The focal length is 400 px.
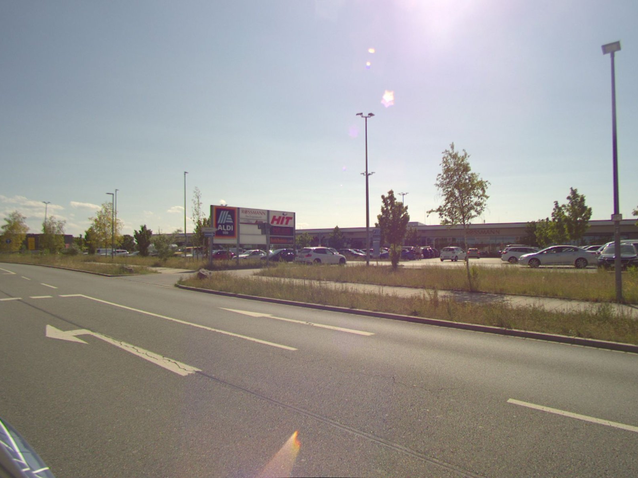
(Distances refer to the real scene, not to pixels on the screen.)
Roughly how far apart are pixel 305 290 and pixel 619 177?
33.0 ft

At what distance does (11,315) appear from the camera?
352 inches

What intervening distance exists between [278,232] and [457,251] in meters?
19.0

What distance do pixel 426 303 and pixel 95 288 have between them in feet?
45.0

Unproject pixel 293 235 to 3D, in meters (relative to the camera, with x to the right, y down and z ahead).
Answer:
(-2.18, -0.27, 34.44)

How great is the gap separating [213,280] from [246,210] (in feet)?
46.3

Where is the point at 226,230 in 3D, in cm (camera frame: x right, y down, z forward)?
(-699, -62, 3011)

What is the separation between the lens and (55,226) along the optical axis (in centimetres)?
6030

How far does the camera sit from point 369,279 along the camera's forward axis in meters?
17.4

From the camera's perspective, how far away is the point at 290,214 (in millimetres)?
34349

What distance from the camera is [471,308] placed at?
10.1m

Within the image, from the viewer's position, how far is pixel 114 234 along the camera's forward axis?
48.4m

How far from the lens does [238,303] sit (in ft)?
37.7

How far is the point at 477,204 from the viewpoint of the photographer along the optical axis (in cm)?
1531

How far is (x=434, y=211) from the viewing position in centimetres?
1585

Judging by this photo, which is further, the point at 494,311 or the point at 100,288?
the point at 100,288

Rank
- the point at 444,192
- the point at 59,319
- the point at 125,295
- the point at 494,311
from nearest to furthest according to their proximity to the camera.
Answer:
the point at 59,319
the point at 494,311
the point at 125,295
the point at 444,192

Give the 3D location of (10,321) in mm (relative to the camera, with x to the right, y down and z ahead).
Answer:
(-6219, 1624, 8107)

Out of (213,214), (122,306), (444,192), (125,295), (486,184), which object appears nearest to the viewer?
(122,306)

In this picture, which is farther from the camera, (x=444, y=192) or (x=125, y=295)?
(x=444, y=192)

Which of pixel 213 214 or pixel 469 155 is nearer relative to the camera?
pixel 469 155

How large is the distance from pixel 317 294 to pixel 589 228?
1124 inches

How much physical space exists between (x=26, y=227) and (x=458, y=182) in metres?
78.5
